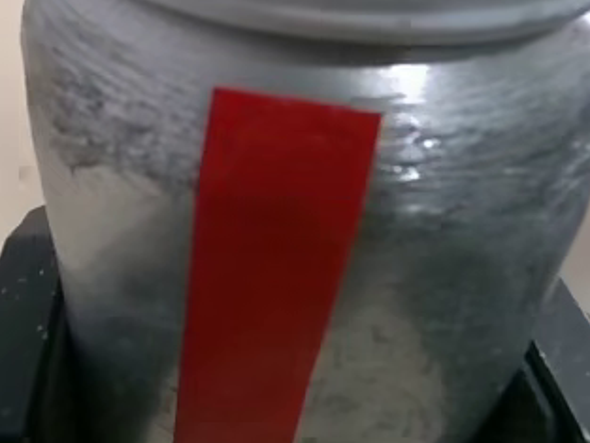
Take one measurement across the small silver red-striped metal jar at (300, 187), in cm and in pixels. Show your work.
Actual span ≈ 4.3 cm
Endpoints: (43, 179), (589, 196)
Apparent span = √((589 − 43)² + (196 − 179)²) = 546 px
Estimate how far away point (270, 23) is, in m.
0.050
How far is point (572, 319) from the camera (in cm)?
6.8
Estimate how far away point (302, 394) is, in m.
0.057
